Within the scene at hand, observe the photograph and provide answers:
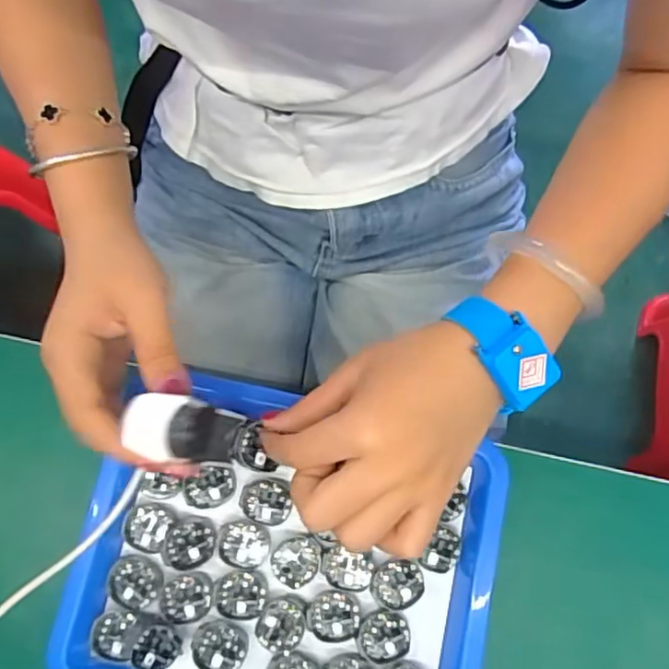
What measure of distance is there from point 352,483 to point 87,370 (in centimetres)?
13.0

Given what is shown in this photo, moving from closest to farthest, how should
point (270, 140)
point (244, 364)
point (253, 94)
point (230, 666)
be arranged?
1. point (230, 666)
2. point (253, 94)
3. point (270, 140)
4. point (244, 364)

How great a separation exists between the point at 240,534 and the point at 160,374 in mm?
112

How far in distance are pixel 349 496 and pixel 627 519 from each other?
18.1 centimetres

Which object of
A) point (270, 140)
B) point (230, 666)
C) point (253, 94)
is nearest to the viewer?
point (230, 666)

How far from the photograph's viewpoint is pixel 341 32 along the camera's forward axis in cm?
27.1

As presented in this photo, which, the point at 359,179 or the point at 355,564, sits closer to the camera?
the point at 355,564

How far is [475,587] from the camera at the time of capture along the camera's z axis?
329mm

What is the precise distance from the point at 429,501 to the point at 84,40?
31.1cm

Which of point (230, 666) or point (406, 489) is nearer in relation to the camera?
point (406, 489)

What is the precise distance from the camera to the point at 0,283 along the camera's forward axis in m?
1.003

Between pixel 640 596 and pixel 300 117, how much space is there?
348 mm

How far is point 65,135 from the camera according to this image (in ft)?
1.109

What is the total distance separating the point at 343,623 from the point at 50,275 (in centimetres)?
93.8

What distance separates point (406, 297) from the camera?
0.492 metres

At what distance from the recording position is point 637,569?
0.352 meters

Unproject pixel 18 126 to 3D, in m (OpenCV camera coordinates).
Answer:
(-0.666, -0.439, 1.325)

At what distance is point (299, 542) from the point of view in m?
0.348

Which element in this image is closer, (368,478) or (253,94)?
(368,478)

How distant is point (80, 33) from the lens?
0.352m

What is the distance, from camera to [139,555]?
346mm

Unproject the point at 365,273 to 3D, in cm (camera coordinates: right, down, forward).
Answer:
(2.5, -5.0, 51.2)

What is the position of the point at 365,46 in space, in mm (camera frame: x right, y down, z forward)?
(14, -129, 281)
